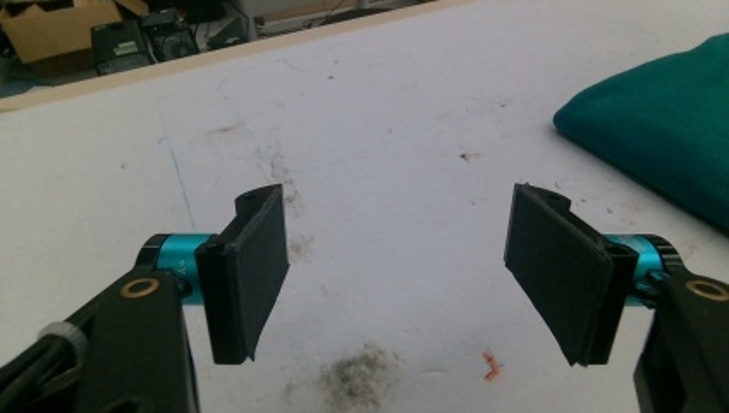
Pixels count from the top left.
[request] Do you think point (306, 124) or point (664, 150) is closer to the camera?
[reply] point (664, 150)
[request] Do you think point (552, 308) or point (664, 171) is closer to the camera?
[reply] point (552, 308)
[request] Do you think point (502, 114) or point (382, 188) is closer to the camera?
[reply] point (382, 188)
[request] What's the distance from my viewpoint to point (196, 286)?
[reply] about 3.2 in
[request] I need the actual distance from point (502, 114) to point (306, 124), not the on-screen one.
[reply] about 5.8 in
